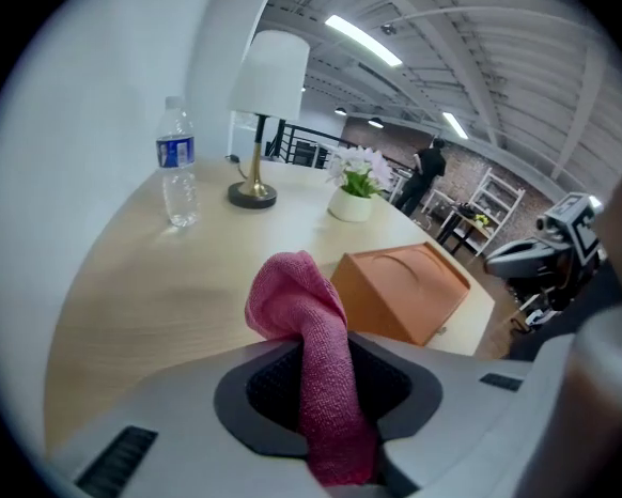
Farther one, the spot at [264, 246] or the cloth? The spot at [264, 246]
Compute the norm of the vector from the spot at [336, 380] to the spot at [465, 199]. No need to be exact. About 542 centimeters
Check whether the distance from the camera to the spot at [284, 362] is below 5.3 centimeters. No
